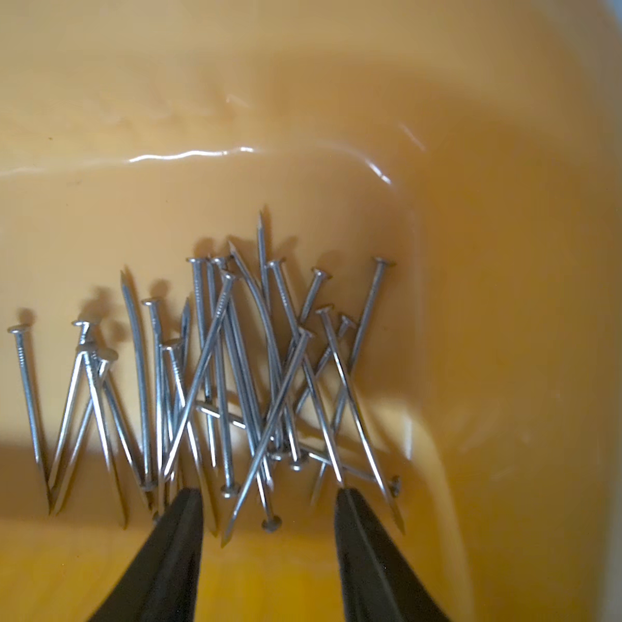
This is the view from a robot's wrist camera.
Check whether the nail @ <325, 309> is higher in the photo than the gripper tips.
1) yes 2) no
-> 1
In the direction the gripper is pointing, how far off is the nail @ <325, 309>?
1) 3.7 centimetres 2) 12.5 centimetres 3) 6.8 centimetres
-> 1
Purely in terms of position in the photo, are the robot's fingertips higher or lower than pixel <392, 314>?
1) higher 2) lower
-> 2
